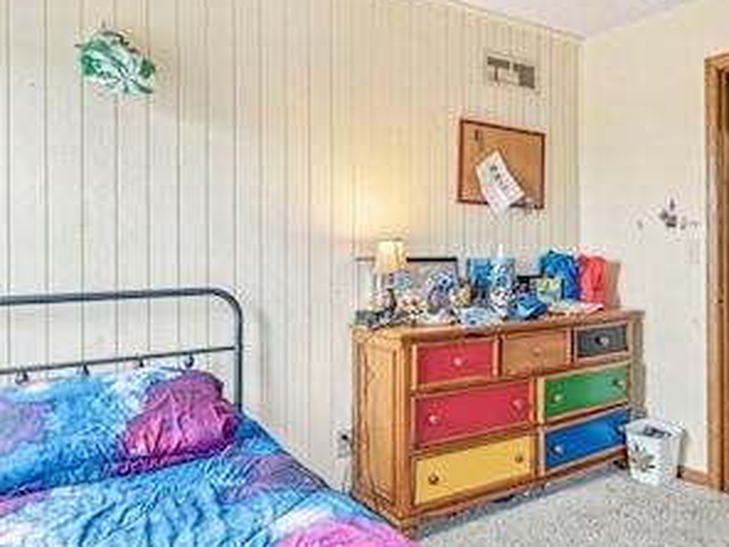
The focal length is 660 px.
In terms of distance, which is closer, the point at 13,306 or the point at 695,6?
the point at 13,306

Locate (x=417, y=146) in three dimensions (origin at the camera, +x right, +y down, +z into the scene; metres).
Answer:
(0.29, -0.66, 3.41)

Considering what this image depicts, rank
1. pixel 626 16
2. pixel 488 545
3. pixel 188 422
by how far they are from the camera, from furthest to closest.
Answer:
pixel 626 16
pixel 488 545
pixel 188 422

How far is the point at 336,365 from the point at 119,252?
3.41ft

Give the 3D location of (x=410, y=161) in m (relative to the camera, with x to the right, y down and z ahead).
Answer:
(0.25, -0.58, 3.39)

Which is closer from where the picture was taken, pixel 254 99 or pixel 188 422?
pixel 188 422

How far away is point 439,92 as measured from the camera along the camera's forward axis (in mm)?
3459

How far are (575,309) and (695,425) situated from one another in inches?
34.8

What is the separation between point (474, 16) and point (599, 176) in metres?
1.20

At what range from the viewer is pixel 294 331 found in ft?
10.3

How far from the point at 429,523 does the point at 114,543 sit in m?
1.63

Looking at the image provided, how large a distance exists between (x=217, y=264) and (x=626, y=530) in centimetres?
210

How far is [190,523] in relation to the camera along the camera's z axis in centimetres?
181

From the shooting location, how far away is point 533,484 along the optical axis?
3202 millimetres

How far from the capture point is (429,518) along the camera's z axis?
3011mm

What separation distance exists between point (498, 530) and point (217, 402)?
4.41ft

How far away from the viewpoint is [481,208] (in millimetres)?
3606

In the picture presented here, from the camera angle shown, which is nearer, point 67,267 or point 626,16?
point 67,267

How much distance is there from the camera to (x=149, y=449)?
2.26m

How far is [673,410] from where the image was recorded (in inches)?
135

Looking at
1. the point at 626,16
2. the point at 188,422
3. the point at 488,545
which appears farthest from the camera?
the point at 626,16

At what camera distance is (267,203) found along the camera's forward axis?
3.06 metres

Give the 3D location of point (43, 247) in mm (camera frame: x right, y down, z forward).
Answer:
(-1111, -106, 2700)
